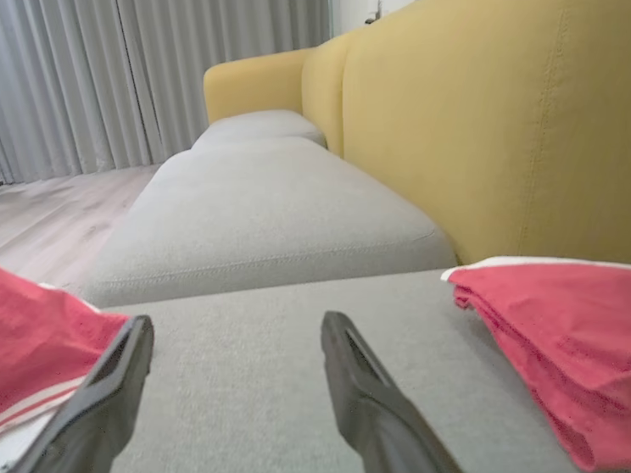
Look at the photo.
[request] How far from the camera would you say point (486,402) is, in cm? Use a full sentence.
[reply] Point (486,402) has a depth from the camera of 24.5 cm.
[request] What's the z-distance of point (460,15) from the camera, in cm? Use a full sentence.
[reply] The camera sees point (460,15) at a depth of 68.9 cm.
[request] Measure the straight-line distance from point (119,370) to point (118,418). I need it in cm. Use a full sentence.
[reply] distance from point (119,370) to point (118,418) is roughly 1.0 cm
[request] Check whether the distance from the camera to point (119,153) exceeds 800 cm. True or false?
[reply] False.
